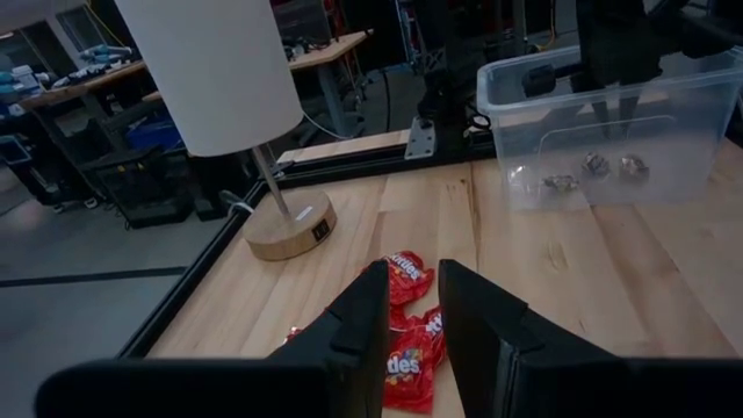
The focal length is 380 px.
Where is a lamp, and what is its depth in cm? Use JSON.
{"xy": [207, 41], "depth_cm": 38.9}
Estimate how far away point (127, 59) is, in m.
3.414
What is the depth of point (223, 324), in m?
0.453
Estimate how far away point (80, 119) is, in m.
3.121
